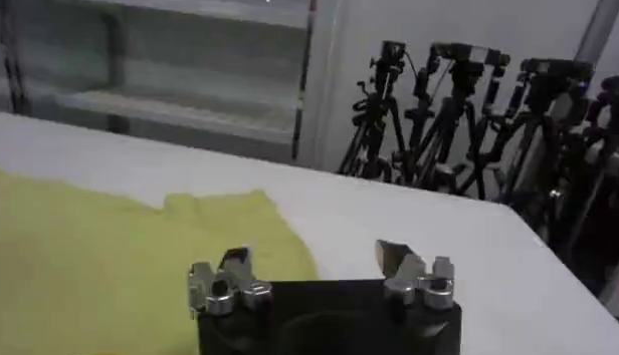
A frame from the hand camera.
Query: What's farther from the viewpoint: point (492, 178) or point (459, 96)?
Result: point (492, 178)
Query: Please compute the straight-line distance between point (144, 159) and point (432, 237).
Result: roughly 49.6 cm
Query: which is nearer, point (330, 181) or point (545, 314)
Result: point (545, 314)
